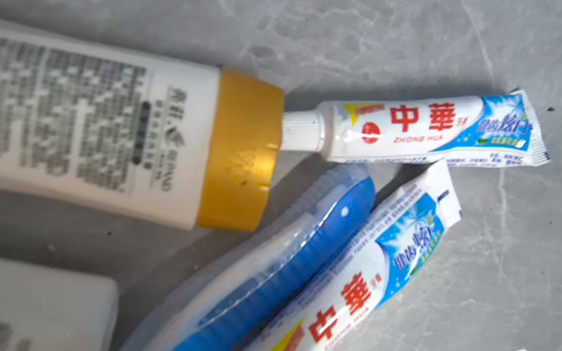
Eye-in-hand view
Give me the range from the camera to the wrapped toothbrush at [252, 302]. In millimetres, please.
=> 121 mm
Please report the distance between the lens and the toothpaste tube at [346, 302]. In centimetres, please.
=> 12.6 cm
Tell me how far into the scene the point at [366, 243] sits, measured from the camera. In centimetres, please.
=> 13.4 cm
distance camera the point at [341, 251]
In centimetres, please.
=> 13.3 cm
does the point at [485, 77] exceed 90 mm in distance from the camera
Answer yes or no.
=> yes
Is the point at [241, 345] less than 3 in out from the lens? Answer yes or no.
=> no
